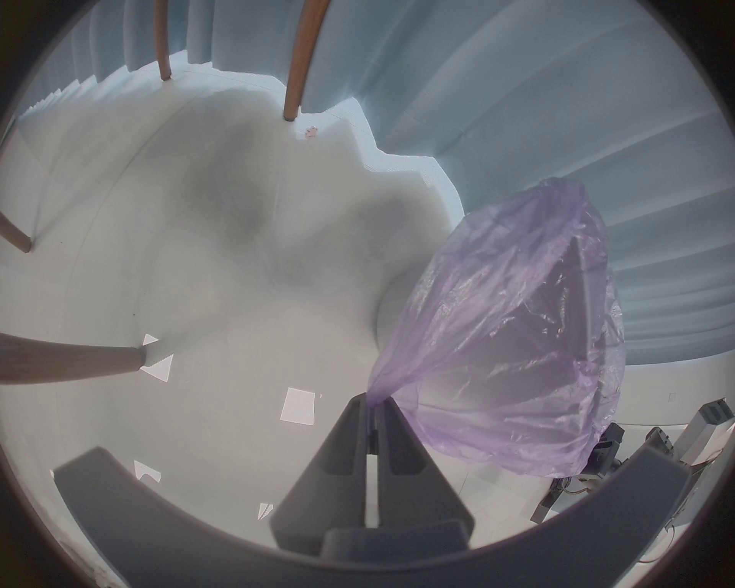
Question: The spot at pixel (318,371) is how far from the camera?
Answer: Roughly 0.242 m

Question: Okay, the spot at pixel (342,203) versus the spot at pixel (255,358): which one's closer to the camera?
Answer: The spot at pixel (255,358)

Question: Taking depth into account, what's the distance between the spot at pixel (318,371) and the spot at pixel (235,388)?
Answer: Roughly 0.104 m

